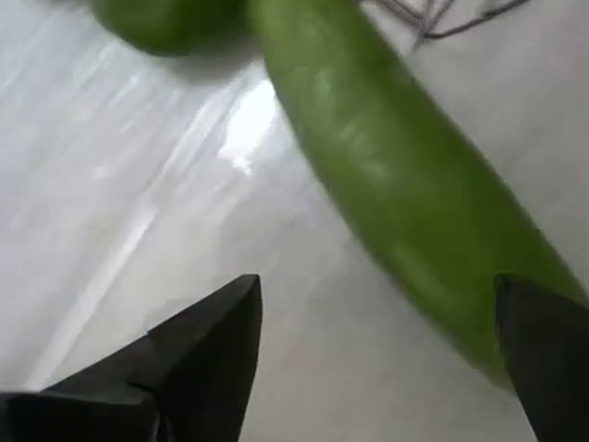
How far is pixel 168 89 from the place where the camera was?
0.577 ft

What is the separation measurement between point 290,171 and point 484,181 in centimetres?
7.0

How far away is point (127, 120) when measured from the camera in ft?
0.584

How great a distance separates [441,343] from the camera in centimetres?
17.1

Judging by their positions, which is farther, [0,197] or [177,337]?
[0,197]

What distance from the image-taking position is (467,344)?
0.132 m

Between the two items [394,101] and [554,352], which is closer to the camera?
[554,352]

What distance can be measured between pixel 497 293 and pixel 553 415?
0.029 m

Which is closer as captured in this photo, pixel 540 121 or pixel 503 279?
pixel 503 279

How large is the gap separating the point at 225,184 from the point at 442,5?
0.334 feet

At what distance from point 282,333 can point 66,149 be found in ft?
0.343

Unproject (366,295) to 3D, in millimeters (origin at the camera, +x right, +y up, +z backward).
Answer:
(27, -27, -173)

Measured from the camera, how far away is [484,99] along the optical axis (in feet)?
0.542

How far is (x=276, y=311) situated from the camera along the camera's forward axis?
0.577 ft

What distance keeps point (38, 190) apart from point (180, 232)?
5.5 cm

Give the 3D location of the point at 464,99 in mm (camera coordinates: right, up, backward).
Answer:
(62, 44, -166)

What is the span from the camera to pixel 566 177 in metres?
0.164

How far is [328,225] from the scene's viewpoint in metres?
0.172

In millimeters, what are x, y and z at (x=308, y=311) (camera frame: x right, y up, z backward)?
(5, -33, -175)

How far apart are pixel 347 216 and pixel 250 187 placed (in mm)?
48

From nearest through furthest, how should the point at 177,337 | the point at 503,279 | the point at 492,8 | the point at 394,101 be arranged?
the point at 177,337 → the point at 503,279 → the point at 394,101 → the point at 492,8

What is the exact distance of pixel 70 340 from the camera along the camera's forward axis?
0.603 ft

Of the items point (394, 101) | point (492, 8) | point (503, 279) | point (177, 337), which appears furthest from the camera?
point (492, 8)
